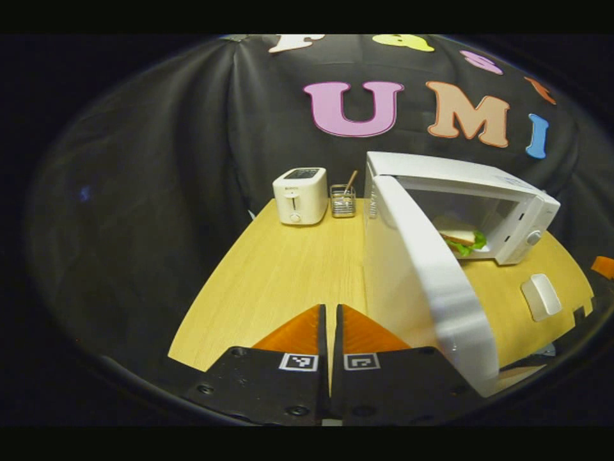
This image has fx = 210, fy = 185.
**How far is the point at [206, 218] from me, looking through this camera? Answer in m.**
0.649 m

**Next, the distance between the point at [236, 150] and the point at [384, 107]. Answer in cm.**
55.0 cm

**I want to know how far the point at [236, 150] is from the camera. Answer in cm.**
69.1 cm

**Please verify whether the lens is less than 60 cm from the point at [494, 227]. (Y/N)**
Y

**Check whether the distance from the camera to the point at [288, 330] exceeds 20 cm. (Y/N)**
N

